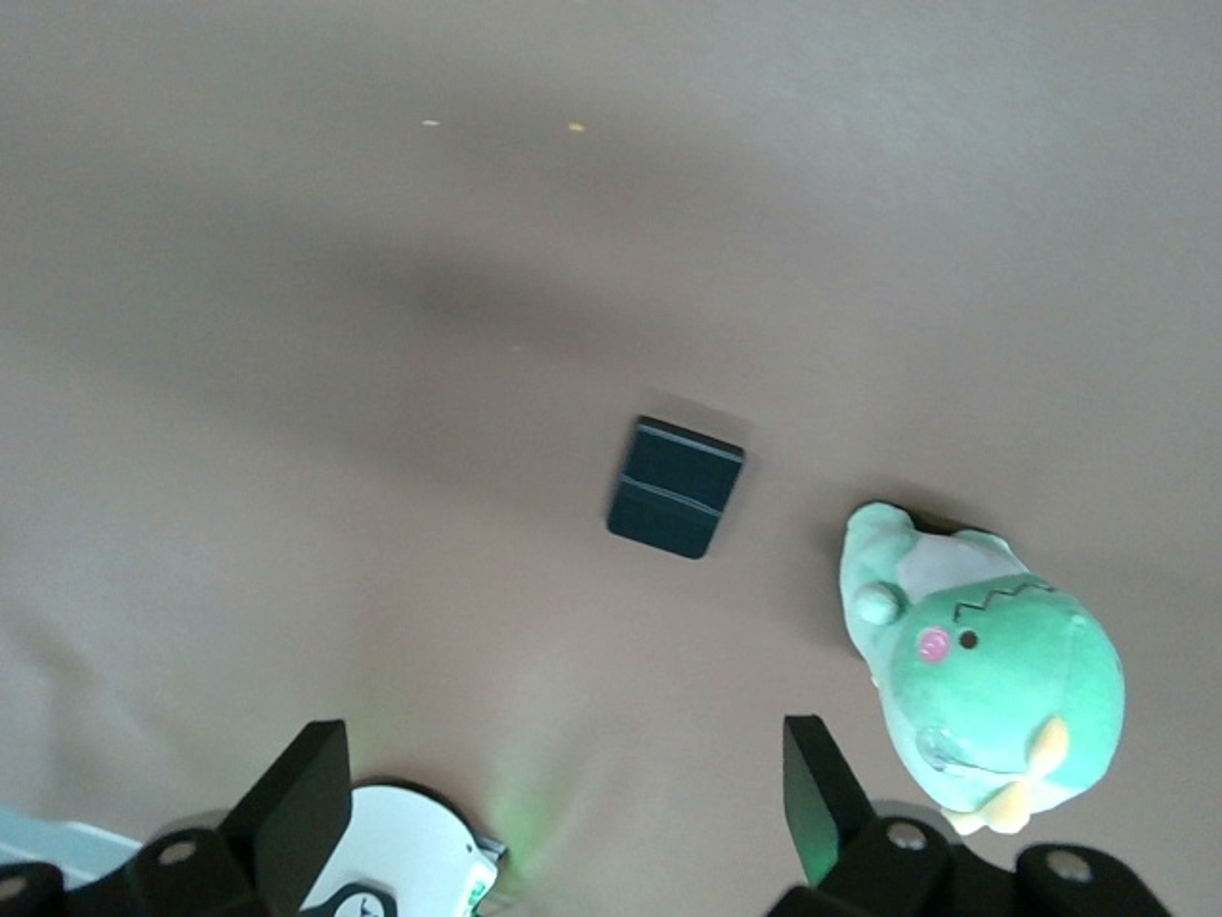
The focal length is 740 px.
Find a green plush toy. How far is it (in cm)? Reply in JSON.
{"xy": [999, 679], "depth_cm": 32.4}
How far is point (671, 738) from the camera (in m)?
0.589
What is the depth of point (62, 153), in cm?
45.3
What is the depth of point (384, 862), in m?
0.609
